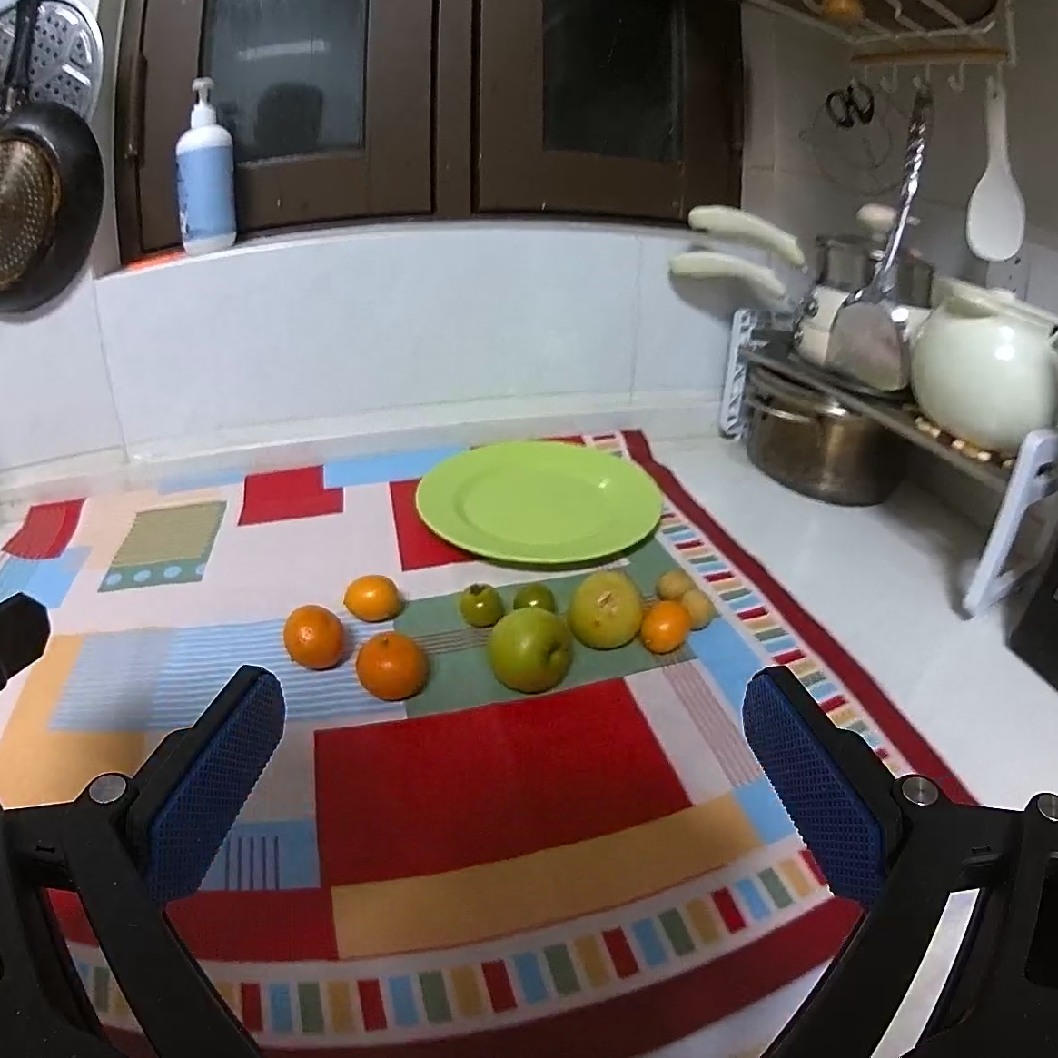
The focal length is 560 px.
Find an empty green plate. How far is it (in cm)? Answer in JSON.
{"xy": [538, 500], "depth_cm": 52.2}
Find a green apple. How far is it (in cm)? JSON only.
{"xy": [530, 648], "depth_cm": 30.4}
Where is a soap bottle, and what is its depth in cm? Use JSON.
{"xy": [205, 178], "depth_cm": 41.7}
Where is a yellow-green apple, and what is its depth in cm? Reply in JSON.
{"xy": [605, 607], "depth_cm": 33.4}
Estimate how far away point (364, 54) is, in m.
0.449
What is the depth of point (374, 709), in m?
0.307
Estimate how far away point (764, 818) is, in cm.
23.5
